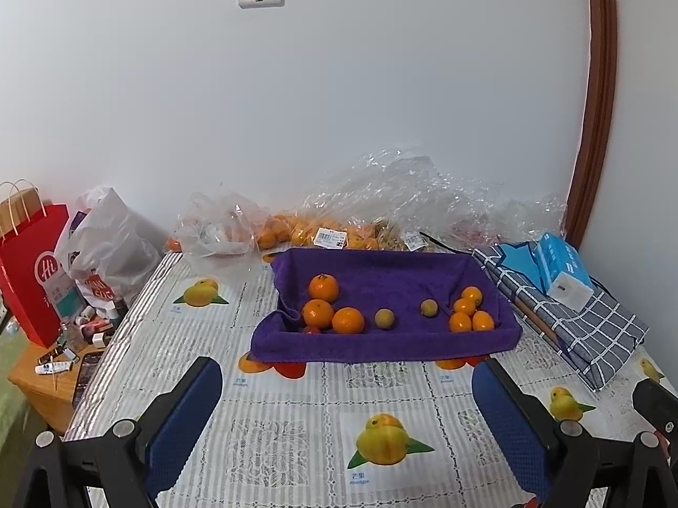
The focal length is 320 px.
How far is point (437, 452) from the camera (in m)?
0.279
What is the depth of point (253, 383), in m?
0.343
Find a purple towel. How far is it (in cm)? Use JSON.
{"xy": [373, 279], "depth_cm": 53.2}
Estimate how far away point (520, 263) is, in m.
0.545
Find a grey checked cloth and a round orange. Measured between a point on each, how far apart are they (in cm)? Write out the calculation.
Grey checked cloth: pixel (600, 336), depth ≈ 40.8 cm
Round orange: pixel (347, 319), depth ≈ 40.5 cm
Offset across the image ≈ 42.9 cm
Depth offset = 40.8 - 40.5 = 0.3 cm
Straight-line distance = sqrt(offset across the image^2 + depth offset^2) = sqrt(42.9^2 + 0.3^2) = 42.9 cm
